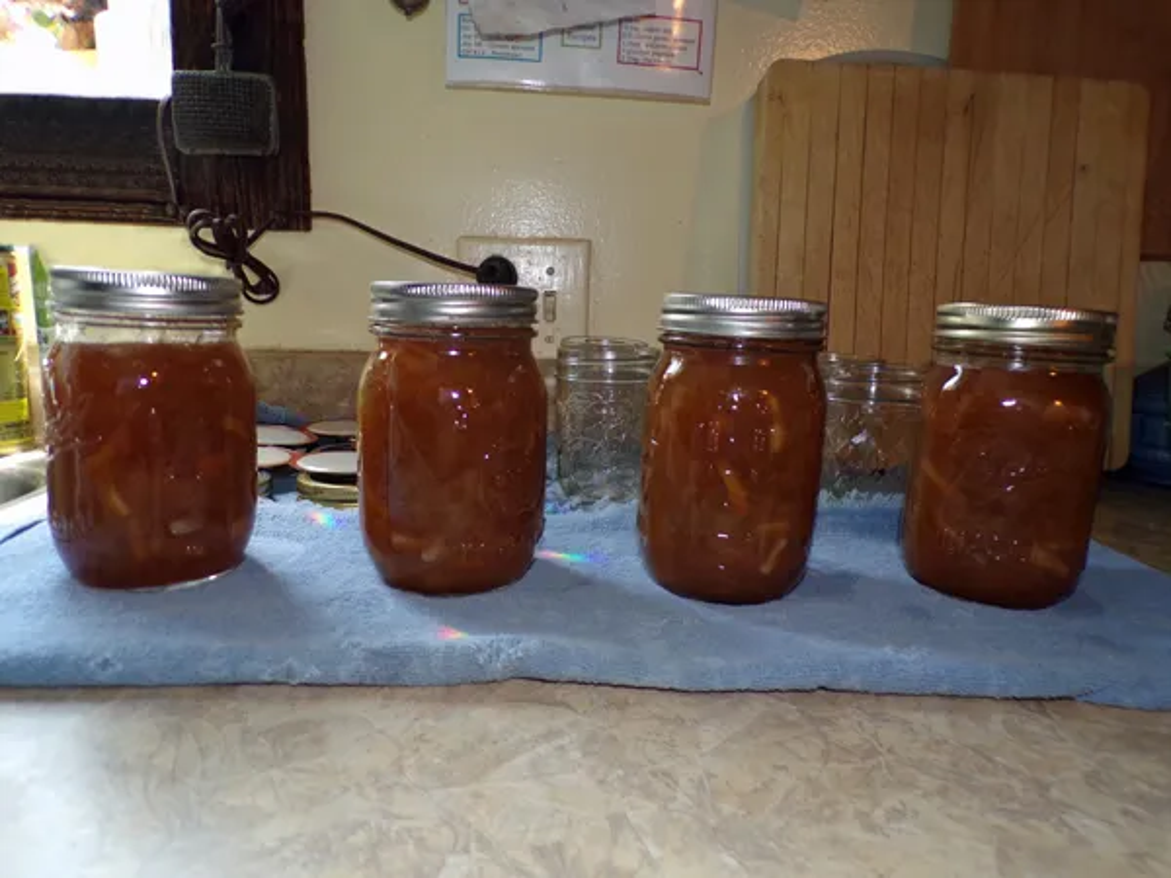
Which would the camera see as farther away: the outlet cover plate or the empty glass jar @ x=602, y=416?

The outlet cover plate is the farther one.

What is the depth value of the glass mason jar @ x=147, y=428?

Approximately 52.5 cm.

Less than 32 cm between the lens and the silver metal jar lid @ x=143, y=295?

Nope

What's the distance to pixel x=313, y=270 from the camera position?

That's 85.3 cm.

Report the depth value at pixel x=939, y=703.

48.1 cm or so.

In this picture, how far from the camera is pixel x=123, y=562?

I'd estimate 52.7 cm.

how far is it the glass mason jar @ x=147, y=428 to the empty glass jar @ x=602, y=416

It's about 29.3 cm.

What's the depth to pixel x=127, y=654?

Pixel x=127, y=654 sits about 47.5 cm away.

